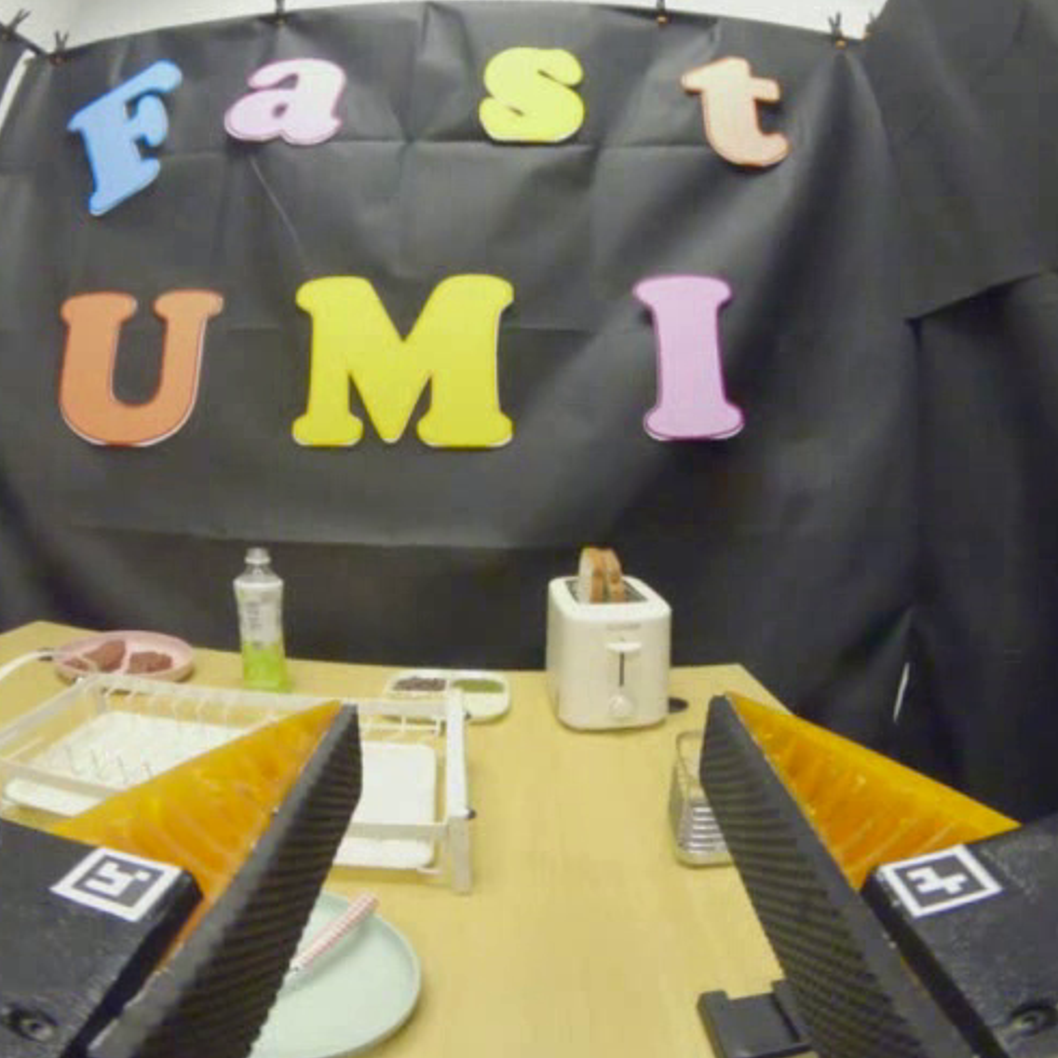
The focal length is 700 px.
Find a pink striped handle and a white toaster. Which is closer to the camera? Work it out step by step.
Pink striped handle: at (333, 931), depth ≈ 29.8 cm
White toaster: at (609, 650), depth ≈ 73.6 cm
Compare the depths: 29.8 < 73.6
Answer: pink striped handle
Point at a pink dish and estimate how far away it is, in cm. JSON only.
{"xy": [124, 655], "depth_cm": 82.0}
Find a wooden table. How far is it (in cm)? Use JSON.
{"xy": [564, 940], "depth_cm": 33.0}
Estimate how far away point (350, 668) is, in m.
0.963
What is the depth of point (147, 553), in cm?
102.4
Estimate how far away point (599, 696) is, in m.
0.734
